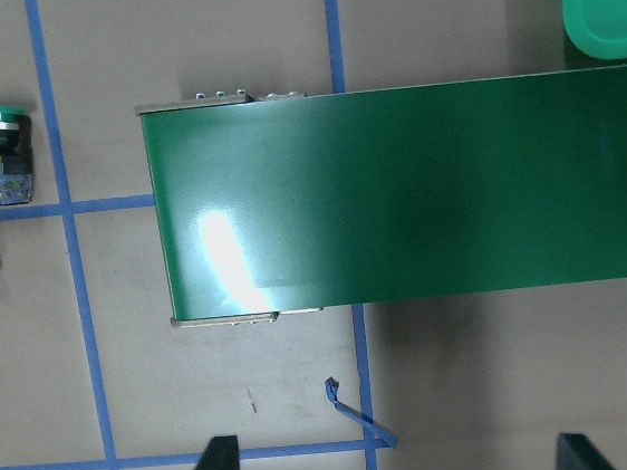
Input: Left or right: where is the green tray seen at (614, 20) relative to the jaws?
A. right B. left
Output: A.
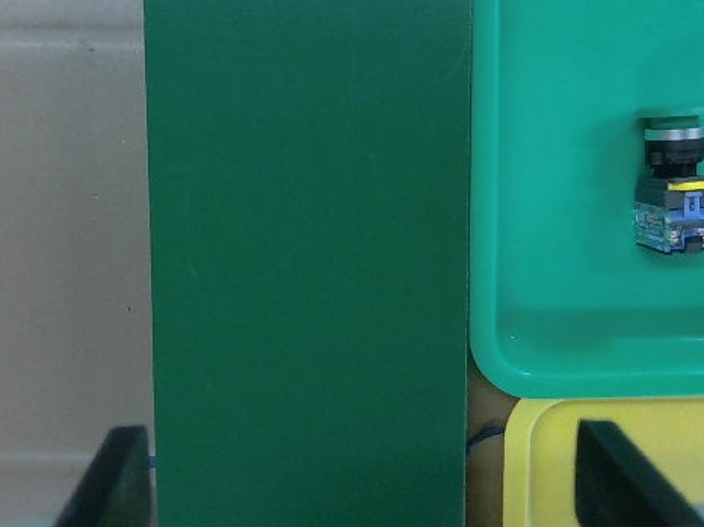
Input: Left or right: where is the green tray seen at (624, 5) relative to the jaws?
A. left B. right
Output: B.
